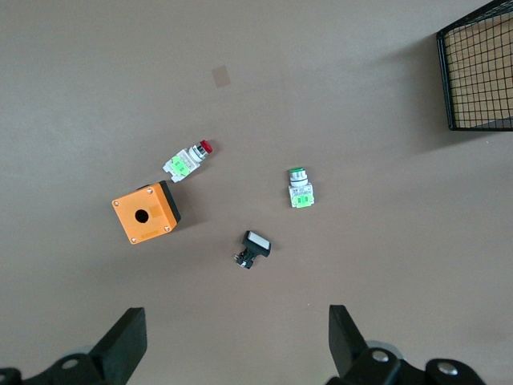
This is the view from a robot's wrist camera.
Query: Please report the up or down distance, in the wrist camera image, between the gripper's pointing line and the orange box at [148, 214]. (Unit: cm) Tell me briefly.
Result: Shift 0.5 centimeters up to line up.
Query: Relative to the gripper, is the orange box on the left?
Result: yes
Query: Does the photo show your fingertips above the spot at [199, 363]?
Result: Yes.
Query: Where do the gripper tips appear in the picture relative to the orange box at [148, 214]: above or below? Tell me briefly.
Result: The gripper tips appear below the orange box at [148, 214] in the picture.
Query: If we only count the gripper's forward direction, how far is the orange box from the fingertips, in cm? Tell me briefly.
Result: Around 32.2 centimeters forward.
